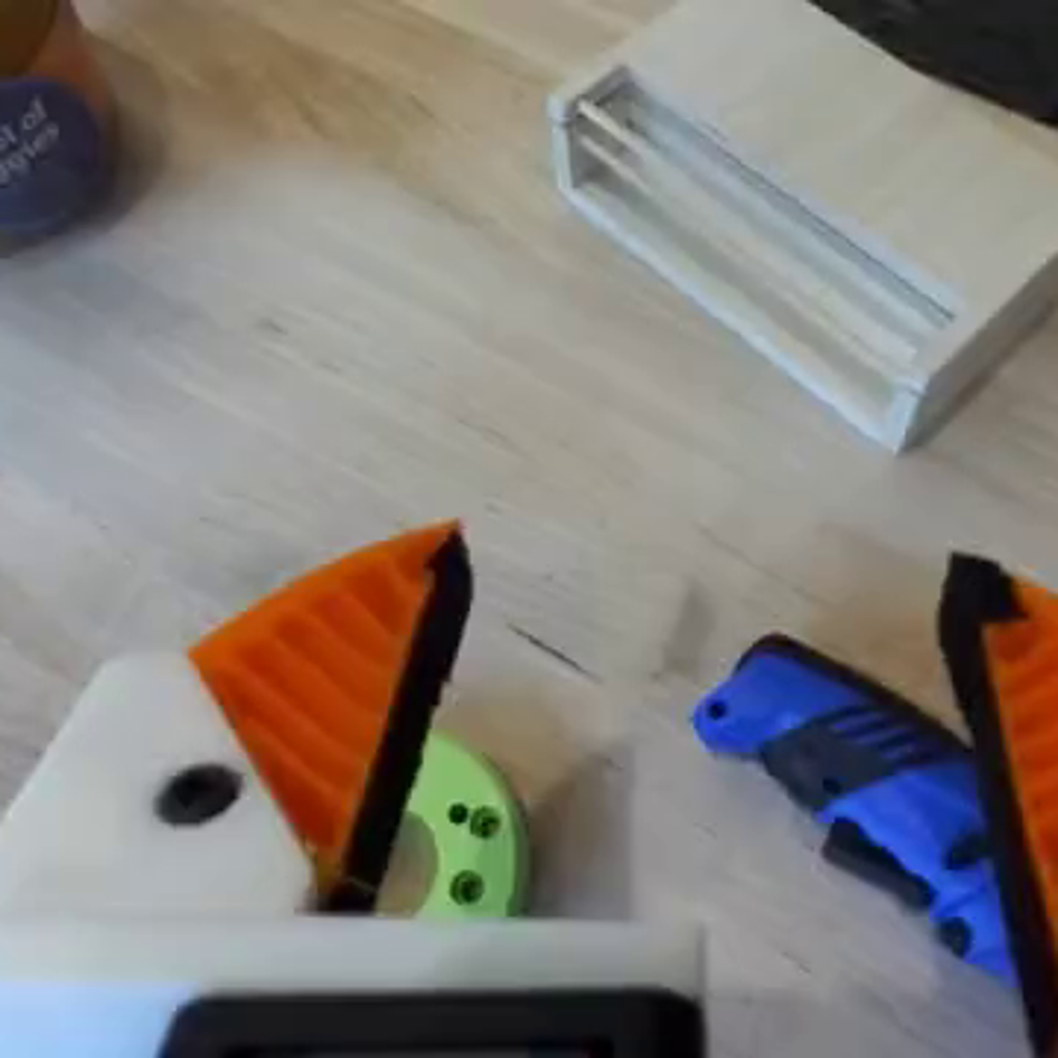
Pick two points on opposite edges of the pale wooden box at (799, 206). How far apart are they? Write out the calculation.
True size ≈ 12.1 cm
Edge pixels: (714, 317), (907, 68)
Apparent size = √((907 - 714)² + (317 - 68)²) = 315 px
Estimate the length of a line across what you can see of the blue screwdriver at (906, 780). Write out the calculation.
True size ≈ 5.1 cm
Edge pixels: (842, 866), (945, 730)
Apparent size = √((945 - 842)² + (866 - 730)²) = 171 px
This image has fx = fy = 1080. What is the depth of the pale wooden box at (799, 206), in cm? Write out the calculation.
Depth = focal length · true size / apparent size = 1080 · 12.1 / 315 = 41.5 cm
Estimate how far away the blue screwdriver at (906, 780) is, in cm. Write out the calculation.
Depth = focal length · true size / apparent size = 1080 · 5.1 / 171 = 32.2 cm
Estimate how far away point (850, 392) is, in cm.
40.5
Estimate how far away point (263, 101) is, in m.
0.477
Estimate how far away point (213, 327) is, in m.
0.424
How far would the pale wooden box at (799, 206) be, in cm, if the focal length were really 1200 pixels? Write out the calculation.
Depth = focal length · true size / apparent size = 1200 · 12.1 / 315 = 46.1 cm
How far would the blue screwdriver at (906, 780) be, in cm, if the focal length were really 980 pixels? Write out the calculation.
Depth = focal length · true size / apparent size = 980 · 5.1 / 171 = 29.2 cm
